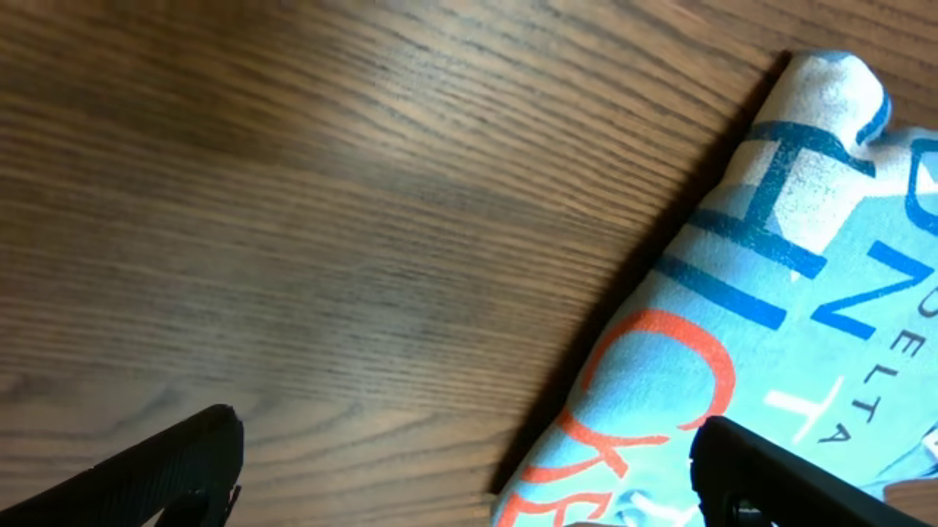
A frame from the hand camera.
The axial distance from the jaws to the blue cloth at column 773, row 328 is 0.063 metres.
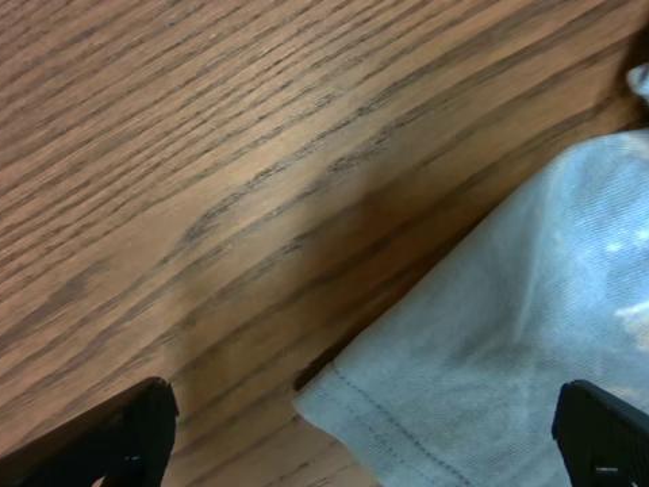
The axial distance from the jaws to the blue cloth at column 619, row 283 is 0.029 metres.
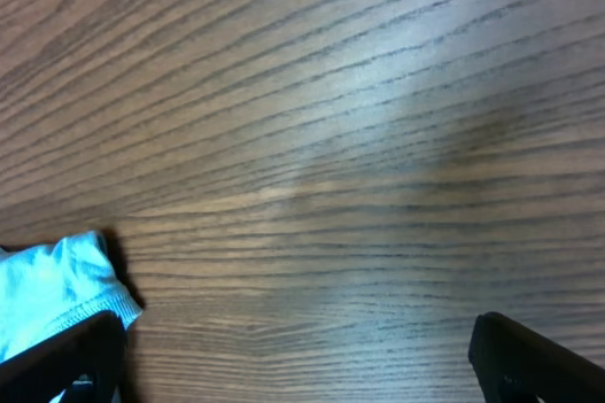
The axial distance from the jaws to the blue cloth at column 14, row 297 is 0.089 metres.
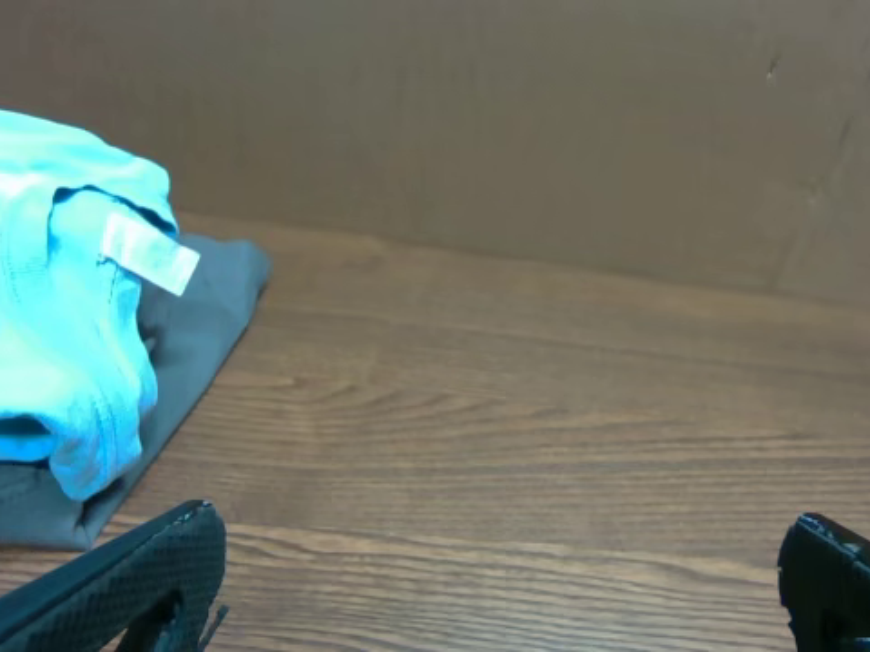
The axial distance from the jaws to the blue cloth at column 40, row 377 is 0.131 metres.
